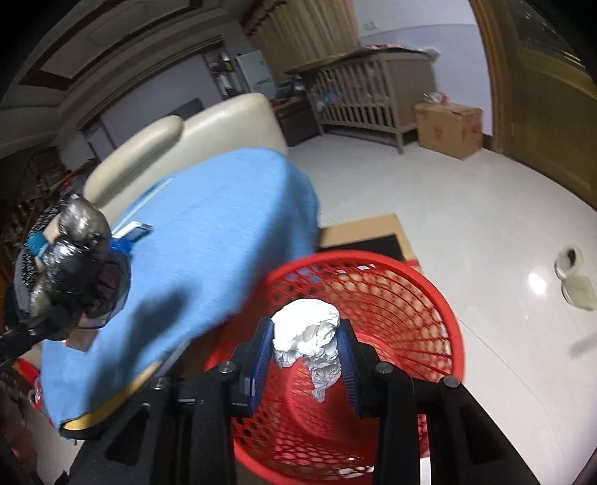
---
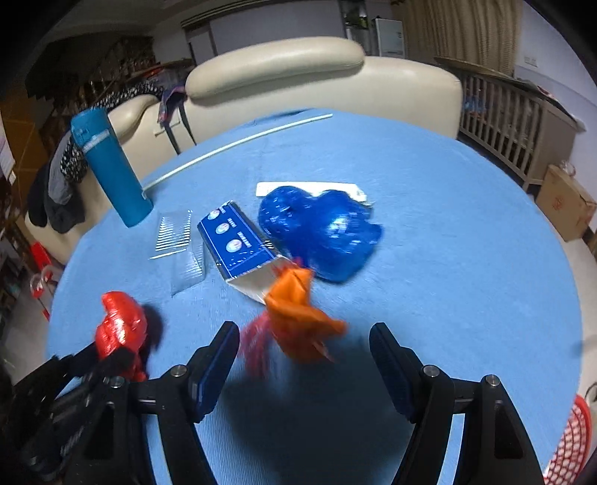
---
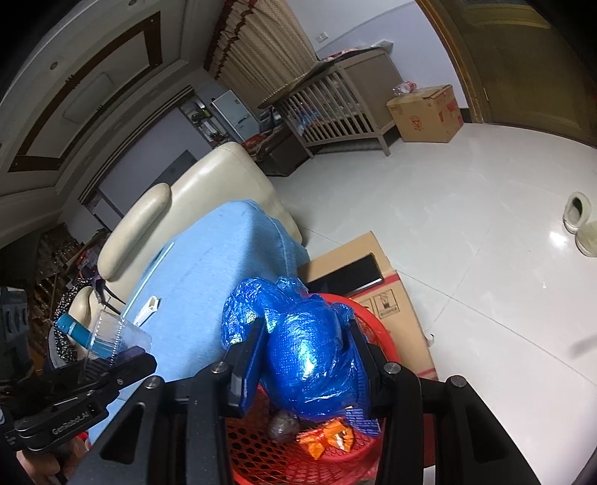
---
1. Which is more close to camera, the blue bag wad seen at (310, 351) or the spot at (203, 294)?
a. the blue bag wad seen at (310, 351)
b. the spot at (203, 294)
a
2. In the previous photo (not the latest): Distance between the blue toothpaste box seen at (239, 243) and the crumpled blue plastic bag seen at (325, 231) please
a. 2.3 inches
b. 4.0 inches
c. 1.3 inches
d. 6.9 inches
a
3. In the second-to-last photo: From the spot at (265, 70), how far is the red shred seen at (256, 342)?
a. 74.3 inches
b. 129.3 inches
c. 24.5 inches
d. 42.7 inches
c
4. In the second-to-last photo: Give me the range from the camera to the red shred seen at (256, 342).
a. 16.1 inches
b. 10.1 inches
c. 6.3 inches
c
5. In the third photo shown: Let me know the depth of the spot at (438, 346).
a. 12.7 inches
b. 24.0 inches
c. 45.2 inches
b
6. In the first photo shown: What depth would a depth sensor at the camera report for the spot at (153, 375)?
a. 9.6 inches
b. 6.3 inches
b
